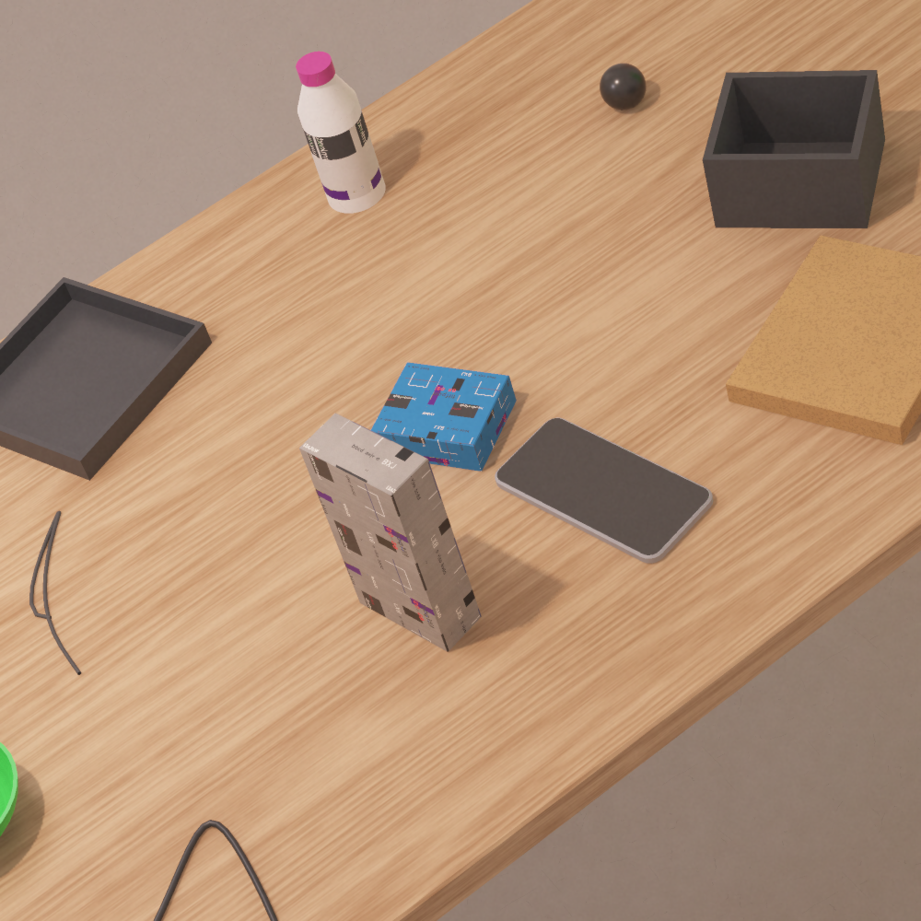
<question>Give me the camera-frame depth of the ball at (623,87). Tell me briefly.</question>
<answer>Around 2.03 m.</answer>
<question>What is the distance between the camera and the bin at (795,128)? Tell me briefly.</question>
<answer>Estimated at 1.96 m.</answer>
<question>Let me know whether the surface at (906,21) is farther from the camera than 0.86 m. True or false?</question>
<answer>true</answer>
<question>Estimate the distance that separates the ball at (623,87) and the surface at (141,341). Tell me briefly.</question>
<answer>Just about 0.46 m.</answer>
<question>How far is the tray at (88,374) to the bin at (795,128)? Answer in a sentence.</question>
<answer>My estimate is 0.61 m.</answer>
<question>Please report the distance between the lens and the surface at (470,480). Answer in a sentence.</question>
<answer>That's 1.80 m.</answer>
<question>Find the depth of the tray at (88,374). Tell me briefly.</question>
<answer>1.97 m.</answer>
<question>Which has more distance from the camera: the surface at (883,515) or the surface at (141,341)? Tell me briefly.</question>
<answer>Farther: the surface at (141,341)</answer>
